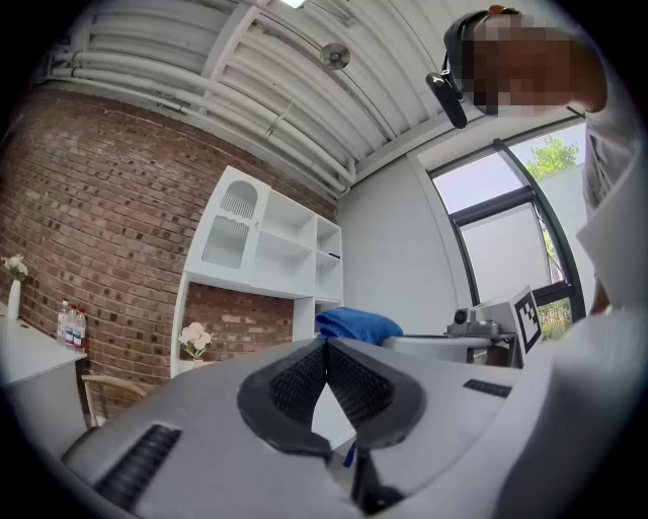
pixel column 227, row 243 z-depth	0.673 metres
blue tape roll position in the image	blue tape roll not visible
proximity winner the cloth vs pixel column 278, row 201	the cloth
